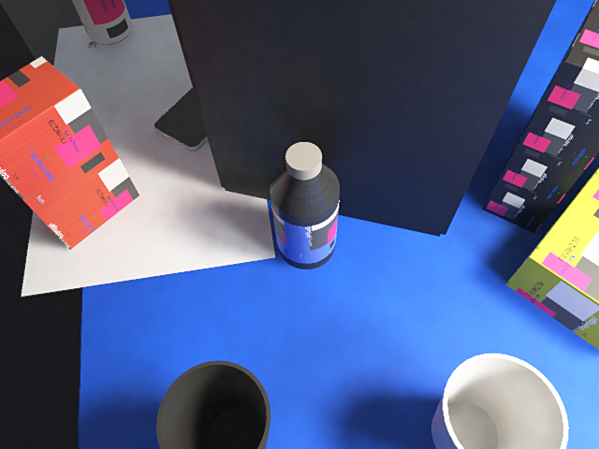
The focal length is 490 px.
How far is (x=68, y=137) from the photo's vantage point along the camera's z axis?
1.474ft

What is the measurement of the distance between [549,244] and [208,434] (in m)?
0.357

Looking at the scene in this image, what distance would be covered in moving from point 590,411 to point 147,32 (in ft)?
2.371

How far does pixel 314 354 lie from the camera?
1.558ft

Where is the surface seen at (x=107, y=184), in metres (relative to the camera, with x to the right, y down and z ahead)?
(-0.207, -0.043, 0.523)

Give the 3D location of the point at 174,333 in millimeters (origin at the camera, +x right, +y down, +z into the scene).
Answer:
(-126, 109, 489)

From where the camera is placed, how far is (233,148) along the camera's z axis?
0.498m

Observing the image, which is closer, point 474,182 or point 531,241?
point 531,241

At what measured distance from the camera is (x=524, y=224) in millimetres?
532

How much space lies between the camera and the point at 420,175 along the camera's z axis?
456 mm

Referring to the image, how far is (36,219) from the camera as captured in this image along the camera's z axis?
562mm

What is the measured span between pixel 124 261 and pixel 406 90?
34.6 centimetres

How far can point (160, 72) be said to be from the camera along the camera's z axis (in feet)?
2.229

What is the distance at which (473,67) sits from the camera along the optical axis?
13.44 inches

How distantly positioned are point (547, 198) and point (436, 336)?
0.175 metres

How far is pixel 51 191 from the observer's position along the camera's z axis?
471 millimetres

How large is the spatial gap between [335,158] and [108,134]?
325 millimetres

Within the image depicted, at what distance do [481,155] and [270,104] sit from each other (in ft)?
0.614

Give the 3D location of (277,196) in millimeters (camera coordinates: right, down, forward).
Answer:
(-20, -25, 433)
